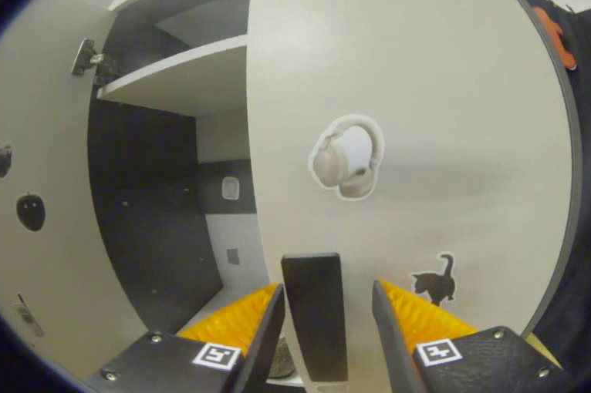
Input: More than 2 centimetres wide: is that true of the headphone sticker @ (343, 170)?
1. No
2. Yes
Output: 2
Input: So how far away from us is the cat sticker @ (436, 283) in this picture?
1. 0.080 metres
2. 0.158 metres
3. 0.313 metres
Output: 2
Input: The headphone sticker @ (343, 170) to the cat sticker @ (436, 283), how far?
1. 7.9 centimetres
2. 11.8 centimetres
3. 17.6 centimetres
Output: 2
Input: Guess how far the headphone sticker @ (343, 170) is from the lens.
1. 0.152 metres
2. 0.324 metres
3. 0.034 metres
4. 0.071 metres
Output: 1
